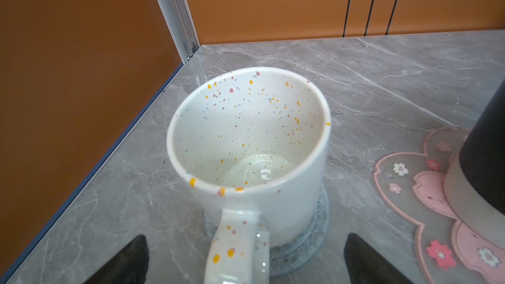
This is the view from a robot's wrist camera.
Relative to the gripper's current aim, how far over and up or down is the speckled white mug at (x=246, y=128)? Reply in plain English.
Adjust 0.2 centimeters to the right and 1.0 centimeters up.
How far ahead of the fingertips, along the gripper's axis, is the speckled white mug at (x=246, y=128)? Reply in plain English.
Close to 9.7 centimeters.
